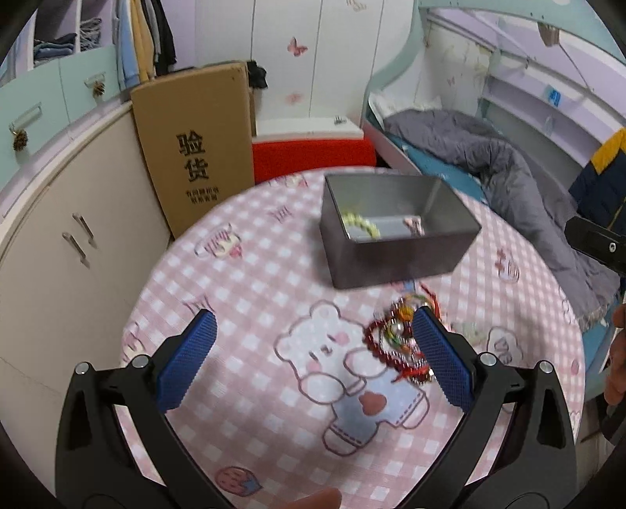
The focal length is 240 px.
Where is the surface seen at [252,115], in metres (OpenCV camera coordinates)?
(-0.320, -0.651, 1.092)

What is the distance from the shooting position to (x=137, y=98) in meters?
0.562

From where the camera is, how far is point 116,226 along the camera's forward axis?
1.918ft

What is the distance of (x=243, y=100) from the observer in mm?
714

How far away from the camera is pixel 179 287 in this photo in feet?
0.672

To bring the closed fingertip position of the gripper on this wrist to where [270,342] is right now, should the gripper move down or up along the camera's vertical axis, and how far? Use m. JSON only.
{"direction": "down", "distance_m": 0.045}

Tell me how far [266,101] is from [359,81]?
627 mm

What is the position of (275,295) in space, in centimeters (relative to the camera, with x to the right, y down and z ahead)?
(-3.5, 4.7, 21.1)

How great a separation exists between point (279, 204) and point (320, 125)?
123.8 cm

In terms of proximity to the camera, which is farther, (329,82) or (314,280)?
(329,82)

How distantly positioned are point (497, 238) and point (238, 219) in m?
0.364

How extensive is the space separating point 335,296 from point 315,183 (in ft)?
0.585

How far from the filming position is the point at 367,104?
1.423 meters

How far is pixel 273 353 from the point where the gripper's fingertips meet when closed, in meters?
0.075

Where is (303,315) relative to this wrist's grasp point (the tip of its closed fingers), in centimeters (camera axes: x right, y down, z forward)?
(-0.9, 2.7, 6.8)

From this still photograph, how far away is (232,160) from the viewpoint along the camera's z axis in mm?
880

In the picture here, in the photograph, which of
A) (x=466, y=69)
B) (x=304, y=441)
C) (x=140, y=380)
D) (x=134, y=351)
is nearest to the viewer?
(x=140, y=380)

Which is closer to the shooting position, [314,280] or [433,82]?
[314,280]

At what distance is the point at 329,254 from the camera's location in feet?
0.759

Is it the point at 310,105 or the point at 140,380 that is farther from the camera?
the point at 310,105

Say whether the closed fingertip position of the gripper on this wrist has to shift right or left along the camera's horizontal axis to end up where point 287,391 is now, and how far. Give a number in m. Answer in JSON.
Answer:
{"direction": "left", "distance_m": 0.020}

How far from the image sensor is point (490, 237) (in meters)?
0.285

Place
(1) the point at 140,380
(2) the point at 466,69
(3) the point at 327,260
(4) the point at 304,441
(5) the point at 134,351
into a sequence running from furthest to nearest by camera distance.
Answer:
1. (2) the point at 466,69
2. (3) the point at 327,260
3. (5) the point at 134,351
4. (4) the point at 304,441
5. (1) the point at 140,380

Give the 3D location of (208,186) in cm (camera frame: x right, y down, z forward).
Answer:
(-44.1, -23.2, 92.3)

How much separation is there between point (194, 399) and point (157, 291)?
0.113m

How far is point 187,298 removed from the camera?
197 mm

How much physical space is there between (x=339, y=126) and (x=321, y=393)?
4.793 feet
